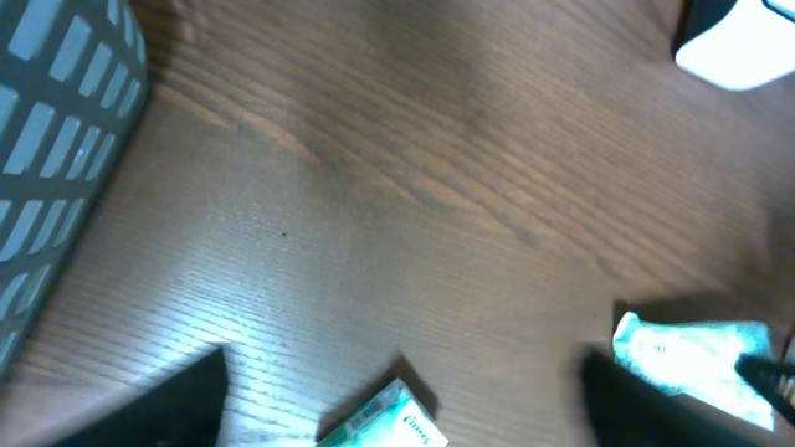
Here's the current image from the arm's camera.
Would the test x > width / 2 evaluate to true for the grey basket at pixel (72, 50)?
[A] yes
[B] no
[B]
If something struck the grey basket at pixel (72, 50) on its right as seen in the photo, would the grey basket at pixel (72, 50) move toward the edge or the middle of the frame?
[A] the middle
[B] the edge
[B]
